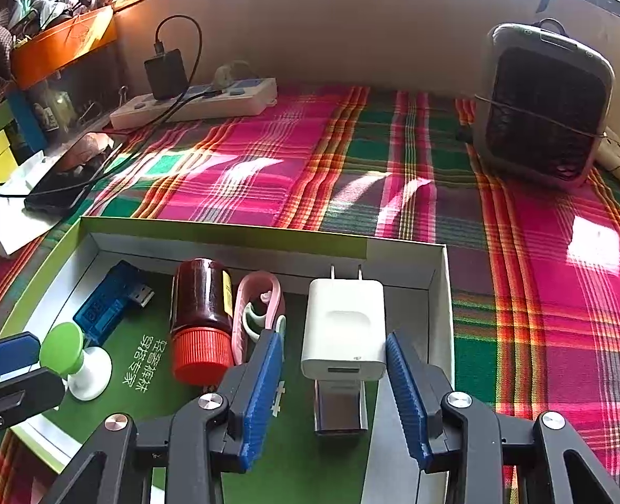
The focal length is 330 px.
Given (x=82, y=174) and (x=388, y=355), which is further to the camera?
(x=82, y=174)

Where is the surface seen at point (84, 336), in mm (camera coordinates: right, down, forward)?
(-134, 49, 153)

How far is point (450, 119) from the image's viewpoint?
32.5 centimetres

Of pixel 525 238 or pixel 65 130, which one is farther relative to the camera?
pixel 65 130

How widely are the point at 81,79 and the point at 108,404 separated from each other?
1.904 feet

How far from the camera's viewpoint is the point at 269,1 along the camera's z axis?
362mm

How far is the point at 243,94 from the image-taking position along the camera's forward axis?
1.155ft

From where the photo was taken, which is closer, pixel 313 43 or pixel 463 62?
pixel 463 62

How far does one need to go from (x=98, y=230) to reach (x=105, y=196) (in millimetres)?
100

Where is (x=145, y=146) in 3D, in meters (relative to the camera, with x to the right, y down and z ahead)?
(-0.201, -0.128, 0.343)

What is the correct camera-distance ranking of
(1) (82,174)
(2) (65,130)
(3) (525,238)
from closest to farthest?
(3) (525,238)
(1) (82,174)
(2) (65,130)

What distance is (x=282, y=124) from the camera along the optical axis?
0.333m

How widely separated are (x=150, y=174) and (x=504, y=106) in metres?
0.327

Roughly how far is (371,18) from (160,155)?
0.316 m

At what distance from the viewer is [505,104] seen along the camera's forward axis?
0.205 metres

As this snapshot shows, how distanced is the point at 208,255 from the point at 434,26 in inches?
15.30

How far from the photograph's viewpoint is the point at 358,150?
0.922 feet

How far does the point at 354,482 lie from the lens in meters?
0.107

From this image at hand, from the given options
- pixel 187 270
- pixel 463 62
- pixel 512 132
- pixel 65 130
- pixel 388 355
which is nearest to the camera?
pixel 388 355

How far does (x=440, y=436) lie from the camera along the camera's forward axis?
0.222 feet

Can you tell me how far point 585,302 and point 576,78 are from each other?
0.167 metres

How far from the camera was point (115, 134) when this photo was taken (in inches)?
14.58

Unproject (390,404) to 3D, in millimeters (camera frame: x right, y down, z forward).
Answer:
(35, 67, 129)
